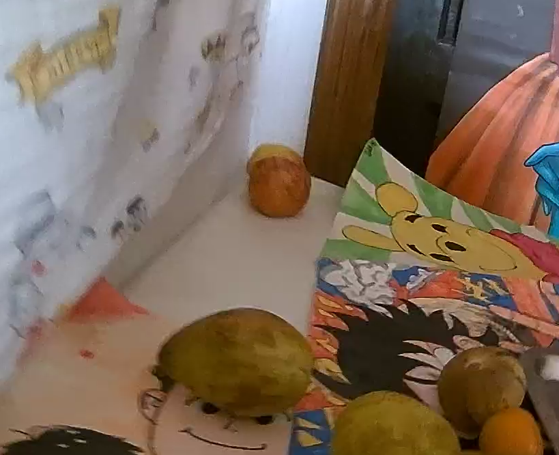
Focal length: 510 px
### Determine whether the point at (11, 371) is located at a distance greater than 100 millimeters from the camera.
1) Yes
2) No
1

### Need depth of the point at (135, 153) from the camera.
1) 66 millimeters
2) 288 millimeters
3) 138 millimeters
2

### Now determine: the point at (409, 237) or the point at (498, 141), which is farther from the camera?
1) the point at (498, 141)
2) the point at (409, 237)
1

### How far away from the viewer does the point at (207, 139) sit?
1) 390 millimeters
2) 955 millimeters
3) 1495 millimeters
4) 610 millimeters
1

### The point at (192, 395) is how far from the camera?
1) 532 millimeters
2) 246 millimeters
2

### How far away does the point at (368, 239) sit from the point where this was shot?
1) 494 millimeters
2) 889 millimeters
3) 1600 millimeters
1

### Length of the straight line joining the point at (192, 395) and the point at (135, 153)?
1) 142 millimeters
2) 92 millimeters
1

